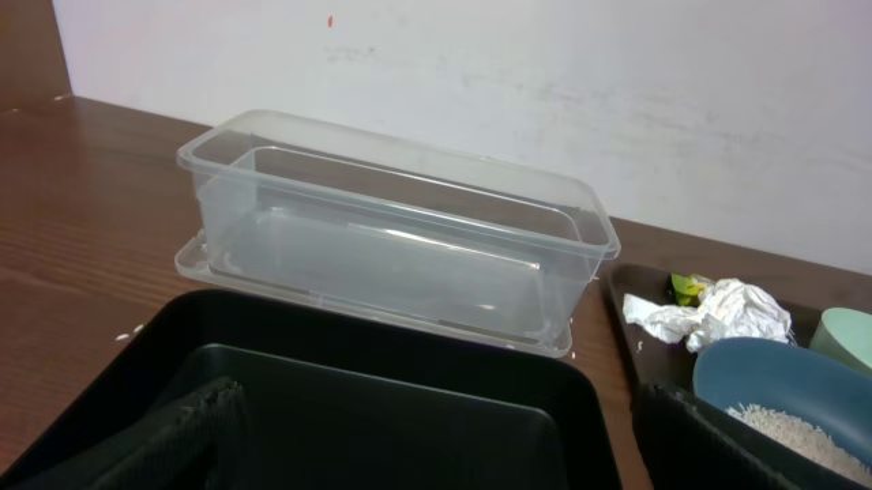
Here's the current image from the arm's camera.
The side of the image the black tray at (391, 407) must move toward to reach the mint-green bowl at (842, 334) is the right.
best vertical move in the frame to get closer to the black tray at (391, 407): down
